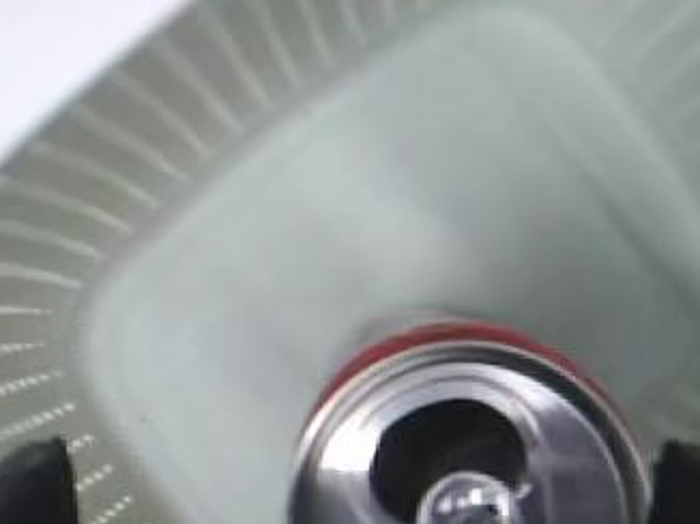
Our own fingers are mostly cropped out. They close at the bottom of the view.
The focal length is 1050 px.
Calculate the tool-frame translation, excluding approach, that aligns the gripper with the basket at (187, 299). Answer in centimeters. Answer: Move 4.5 cm left and 4.9 cm down.
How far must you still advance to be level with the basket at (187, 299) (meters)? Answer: Roughly 0.169 m.
